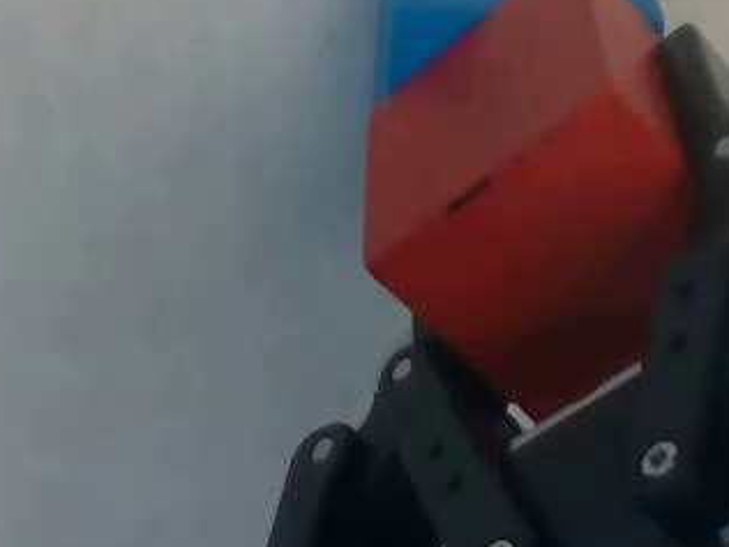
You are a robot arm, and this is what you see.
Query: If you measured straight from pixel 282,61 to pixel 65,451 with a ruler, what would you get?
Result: about 13cm
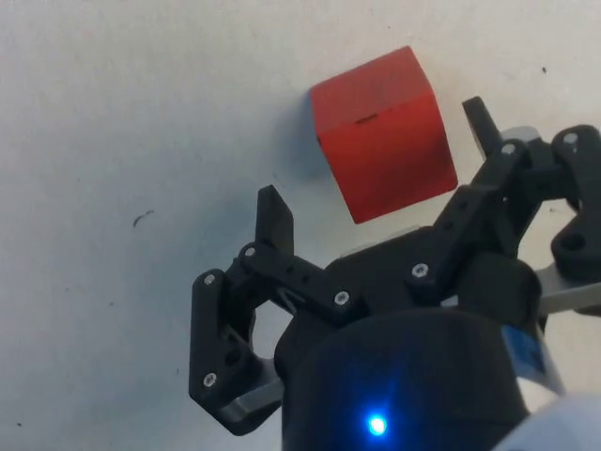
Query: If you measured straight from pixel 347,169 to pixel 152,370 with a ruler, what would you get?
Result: about 23cm
